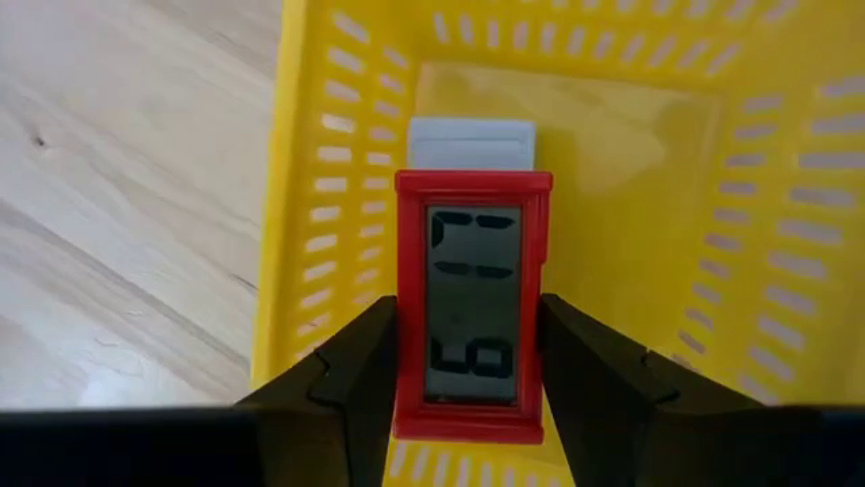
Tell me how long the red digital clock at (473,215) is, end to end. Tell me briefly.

The span of the red digital clock at (473,215) along its longest direction is 6.0 cm.

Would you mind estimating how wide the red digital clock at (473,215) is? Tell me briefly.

Measured across, the red digital clock at (473,215) comes to 3.1 cm.

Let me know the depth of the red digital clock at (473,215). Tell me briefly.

The range from the camera to the red digital clock at (473,215) is 9.8 cm.

